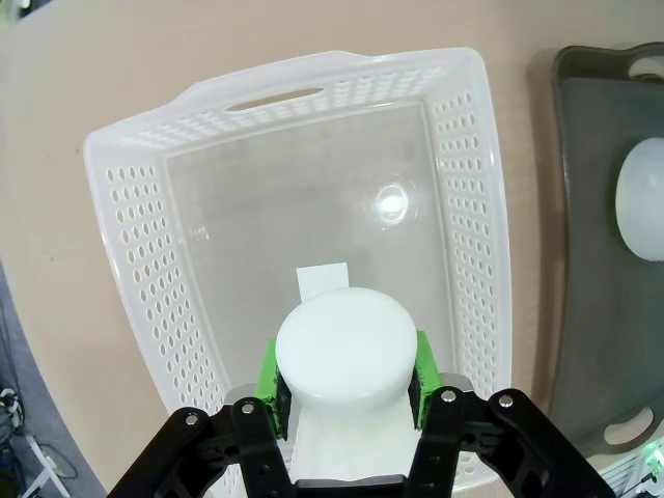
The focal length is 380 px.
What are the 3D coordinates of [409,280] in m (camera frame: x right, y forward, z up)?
(0.055, 0.263, -0.019)

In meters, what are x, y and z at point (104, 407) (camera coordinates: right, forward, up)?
(-0.216, 0.293, -0.146)

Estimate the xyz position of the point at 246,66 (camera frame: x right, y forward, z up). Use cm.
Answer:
(-5.6, 22.5, 12.4)

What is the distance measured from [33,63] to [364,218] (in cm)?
30.4

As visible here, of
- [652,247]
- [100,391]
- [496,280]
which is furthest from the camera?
[100,391]

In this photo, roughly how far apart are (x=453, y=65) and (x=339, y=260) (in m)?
0.147

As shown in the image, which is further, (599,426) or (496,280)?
(599,426)

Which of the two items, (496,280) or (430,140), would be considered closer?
(496,280)

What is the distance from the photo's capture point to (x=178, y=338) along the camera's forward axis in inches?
9.20

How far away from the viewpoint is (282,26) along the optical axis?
21.8cm

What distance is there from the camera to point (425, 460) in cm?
8.4

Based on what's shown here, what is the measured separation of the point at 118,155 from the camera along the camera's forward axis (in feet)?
0.624

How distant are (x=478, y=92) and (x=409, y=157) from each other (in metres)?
0.083

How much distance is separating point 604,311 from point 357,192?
0.244m

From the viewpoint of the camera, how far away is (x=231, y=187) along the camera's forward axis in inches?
9.68

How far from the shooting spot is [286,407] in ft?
0.405

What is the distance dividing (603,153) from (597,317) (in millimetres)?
142

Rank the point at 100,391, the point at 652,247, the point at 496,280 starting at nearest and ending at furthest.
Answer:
the point at 496,280 < the point at 652,247 < the point at 100,391

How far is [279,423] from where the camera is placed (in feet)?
0.368

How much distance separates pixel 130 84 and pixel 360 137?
0.169 metres

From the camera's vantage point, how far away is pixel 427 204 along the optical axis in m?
0.250

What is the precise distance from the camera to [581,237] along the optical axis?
25.3cm
